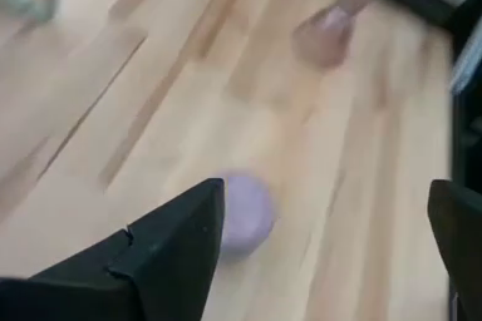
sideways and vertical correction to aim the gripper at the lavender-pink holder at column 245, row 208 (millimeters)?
Go 45 mm left and 104 mm down.
